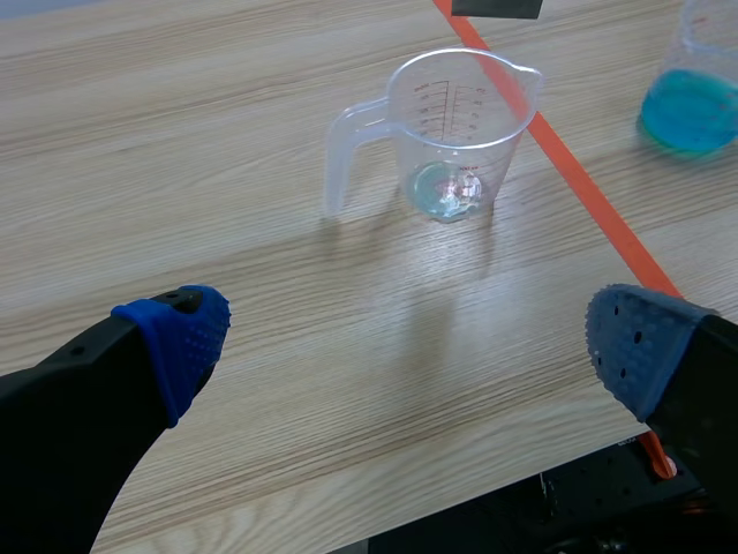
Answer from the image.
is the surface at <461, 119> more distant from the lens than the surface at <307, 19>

nope

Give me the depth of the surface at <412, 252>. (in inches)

Close to 12.8 inches.

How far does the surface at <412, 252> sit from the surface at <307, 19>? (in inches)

Roughly 12.4 inches.

